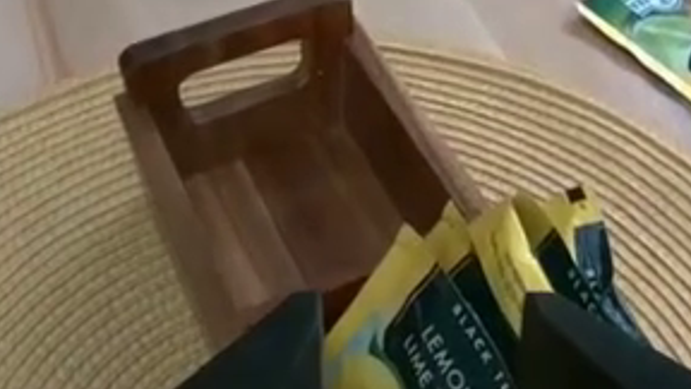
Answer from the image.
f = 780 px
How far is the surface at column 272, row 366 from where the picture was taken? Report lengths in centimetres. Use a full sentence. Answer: The camera is separated from the surface at column 272, row 366 by 8.0 centimetres.
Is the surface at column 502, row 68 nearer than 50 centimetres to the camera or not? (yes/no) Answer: Yes.
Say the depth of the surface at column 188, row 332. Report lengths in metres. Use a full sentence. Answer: Seen from the camera, the surface at column 188, row 332 lies at a depth of 0.238 metres.
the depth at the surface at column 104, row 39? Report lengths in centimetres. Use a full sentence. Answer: The surface at column 104, row 39 has a depth from the camera of 31.1 centimetres.
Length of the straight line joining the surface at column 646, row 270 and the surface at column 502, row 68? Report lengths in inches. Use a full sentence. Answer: As the crow flies, the surface at column 646, row 270 to the surface at column 502, row 68 is 3.8 inches.
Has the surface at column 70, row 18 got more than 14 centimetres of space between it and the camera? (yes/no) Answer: Yes.
